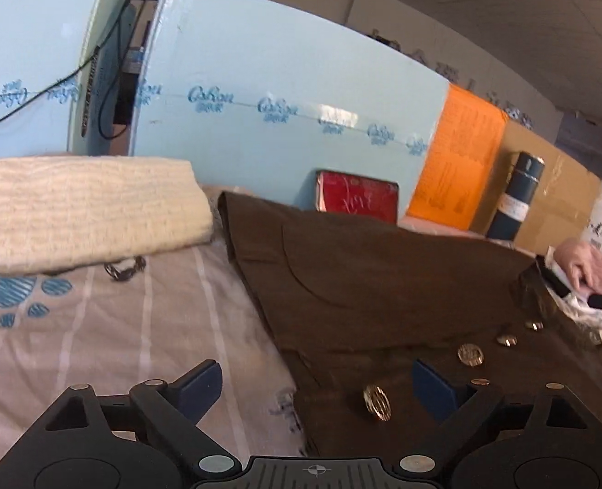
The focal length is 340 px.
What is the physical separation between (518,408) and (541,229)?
0.86 metres

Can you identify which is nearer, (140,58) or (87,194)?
(87,194)

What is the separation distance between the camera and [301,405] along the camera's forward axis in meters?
0.17

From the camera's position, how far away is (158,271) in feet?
0.82

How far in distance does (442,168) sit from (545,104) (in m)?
6.01

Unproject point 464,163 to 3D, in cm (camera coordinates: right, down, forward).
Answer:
(33.0, -17.2, 63.2)

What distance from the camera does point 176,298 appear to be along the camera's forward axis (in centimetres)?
22.8

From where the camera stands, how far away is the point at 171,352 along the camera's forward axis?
0.18m

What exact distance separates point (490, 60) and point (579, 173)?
473.7 centimetres

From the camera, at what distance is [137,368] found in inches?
6.28

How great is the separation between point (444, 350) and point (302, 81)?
1.140 ft

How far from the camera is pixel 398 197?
21.70 inches

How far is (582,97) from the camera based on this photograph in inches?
135.25

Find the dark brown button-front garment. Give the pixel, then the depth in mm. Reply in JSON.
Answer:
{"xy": [386, 286], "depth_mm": 301}

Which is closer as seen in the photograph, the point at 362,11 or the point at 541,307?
the point at 541,307

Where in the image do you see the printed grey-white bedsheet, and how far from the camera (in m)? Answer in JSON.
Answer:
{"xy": [88, 341], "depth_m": 0.164}

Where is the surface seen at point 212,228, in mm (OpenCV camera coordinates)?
(-81, -15, 306)

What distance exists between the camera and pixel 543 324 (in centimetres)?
30.6
